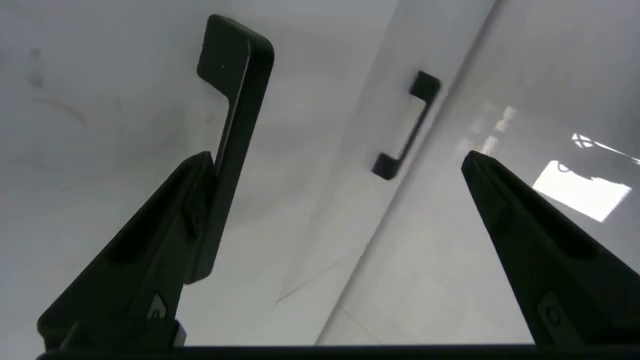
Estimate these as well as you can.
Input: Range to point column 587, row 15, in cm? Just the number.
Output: 36.2
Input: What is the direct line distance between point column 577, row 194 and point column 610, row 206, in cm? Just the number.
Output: 3.2
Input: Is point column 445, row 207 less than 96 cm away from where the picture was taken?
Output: Yes
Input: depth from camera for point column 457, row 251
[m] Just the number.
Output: 0.495
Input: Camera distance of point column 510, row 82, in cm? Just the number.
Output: 41.6
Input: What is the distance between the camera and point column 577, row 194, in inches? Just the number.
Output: 15.6
